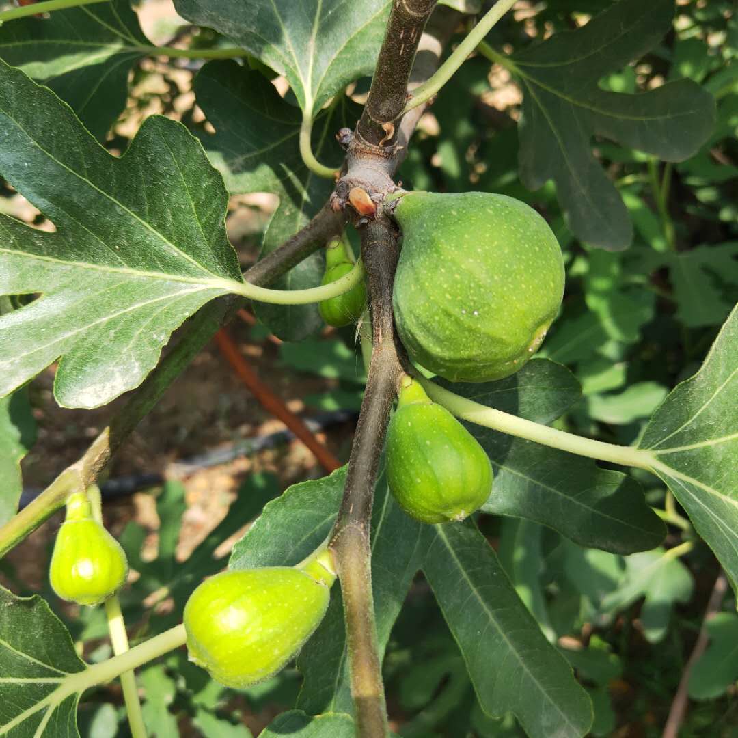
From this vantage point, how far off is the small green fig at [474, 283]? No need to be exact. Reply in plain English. Along the camera's viewing axis, the small green fig at [474, 283] is 28 centimetres out.
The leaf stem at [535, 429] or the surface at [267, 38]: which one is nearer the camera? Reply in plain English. Comparing how far the leaf stem at [535, 429] and the surface at [267, 38] are from the camera, the nearer is the leaf stem at [535, 429].
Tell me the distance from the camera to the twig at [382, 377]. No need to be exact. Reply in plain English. The depth of the twig at [382, 377] is 28 centimetres.
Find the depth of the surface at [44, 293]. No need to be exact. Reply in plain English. The range from the camera to the surface at [44, 293] is 30 centimetres.
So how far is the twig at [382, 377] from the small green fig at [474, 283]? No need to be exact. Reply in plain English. The twig at [382, 377] and the small green fig at [474, 283] are 3 centimetres apart.
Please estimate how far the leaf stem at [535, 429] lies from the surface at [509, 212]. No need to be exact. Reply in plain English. The Euclidean distance from the leaf stem at [535, 429] to the surface at [509, 212] measures 5 centimetres.
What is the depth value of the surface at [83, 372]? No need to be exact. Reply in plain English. The camera is separated from the surface at [83, 372] by 29 centimetres.
